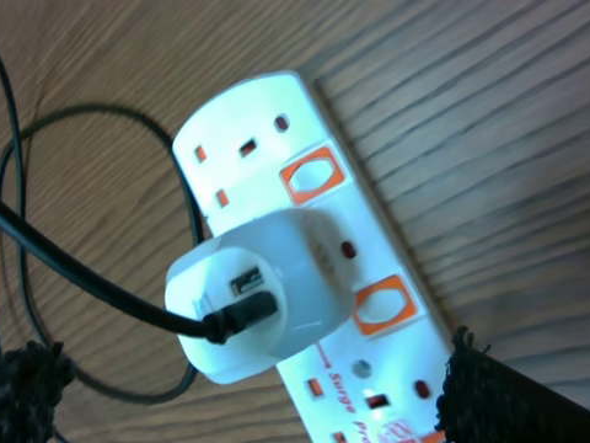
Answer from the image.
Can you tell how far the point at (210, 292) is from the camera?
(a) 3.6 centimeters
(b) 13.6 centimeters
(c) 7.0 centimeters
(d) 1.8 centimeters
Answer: (b) 13.6 centimeters
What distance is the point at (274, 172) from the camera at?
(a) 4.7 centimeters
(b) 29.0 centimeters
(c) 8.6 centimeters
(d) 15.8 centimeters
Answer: (d) 15.8 centimeters
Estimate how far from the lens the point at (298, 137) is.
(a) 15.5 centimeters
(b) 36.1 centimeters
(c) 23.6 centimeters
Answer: (a) 15.5 centimeters
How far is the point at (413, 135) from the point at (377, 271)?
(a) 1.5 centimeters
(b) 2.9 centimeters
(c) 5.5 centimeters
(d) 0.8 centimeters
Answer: (c) 5.5 centimeters
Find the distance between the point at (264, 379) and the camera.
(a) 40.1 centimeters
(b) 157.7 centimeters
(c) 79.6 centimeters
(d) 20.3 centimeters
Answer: (d) 20.3 centimeters
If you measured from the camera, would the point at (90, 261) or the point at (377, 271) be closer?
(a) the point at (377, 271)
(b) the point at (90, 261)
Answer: (a) the point at (377, 271)
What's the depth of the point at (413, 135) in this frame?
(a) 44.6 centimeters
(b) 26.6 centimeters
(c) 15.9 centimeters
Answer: (c) 15.9 centimeters
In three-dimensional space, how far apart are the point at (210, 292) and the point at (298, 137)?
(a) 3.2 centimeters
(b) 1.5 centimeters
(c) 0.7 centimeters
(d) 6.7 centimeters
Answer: (d) 6.7 centimeters
